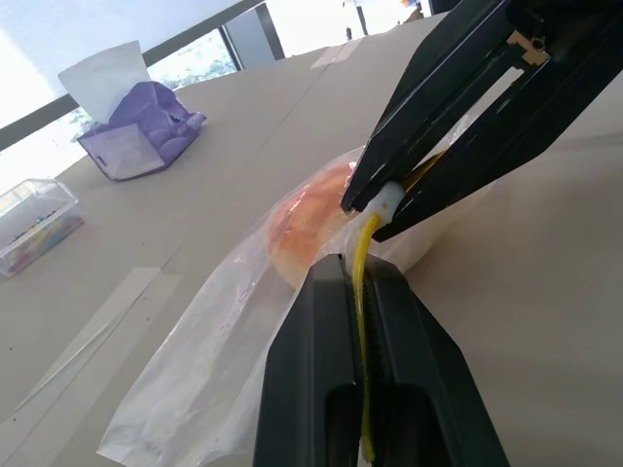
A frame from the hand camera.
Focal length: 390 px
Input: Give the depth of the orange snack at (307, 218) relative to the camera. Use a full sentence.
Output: The range from the camera to the orange snack at (307, 218) is 17.5 centimetres.
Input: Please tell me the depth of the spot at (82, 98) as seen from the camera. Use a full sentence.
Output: The z-distance from the camera to the spot at (82, 98) is 40.1 centimetres.
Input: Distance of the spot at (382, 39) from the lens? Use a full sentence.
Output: Along the camera's viewing axis, the spot at (382, 39) is 54.1 centimetres out.
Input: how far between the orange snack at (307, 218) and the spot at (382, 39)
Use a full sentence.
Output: As the crow flies, the orange snack at (307, 218) to the spot at (382, 39) is 46.7 centimetres.
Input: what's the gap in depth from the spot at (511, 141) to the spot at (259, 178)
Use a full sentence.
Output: How much farther the spot at (259, 178) is than the spot at (511, 141) from the camera: 24.5 centimetres.
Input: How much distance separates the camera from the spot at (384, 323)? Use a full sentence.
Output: From the viewpoint of this photo, the spot at (384, 323) is 6.7 centimetres away.
